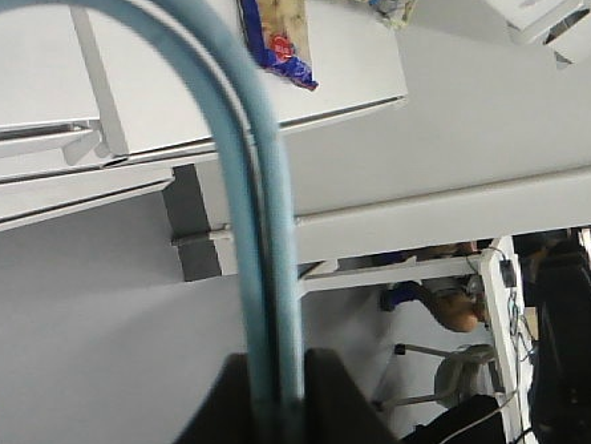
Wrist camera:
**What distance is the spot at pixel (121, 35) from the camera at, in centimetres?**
About 48.0 cm from the camera.

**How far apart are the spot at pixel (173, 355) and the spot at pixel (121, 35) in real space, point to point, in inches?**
Approximately 47.0 in.

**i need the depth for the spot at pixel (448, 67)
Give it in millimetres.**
Roughly 1183 mm from the viewpoint.

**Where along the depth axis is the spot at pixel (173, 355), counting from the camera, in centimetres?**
Roughly 157.1 cm.

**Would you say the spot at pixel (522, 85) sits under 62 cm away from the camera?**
No

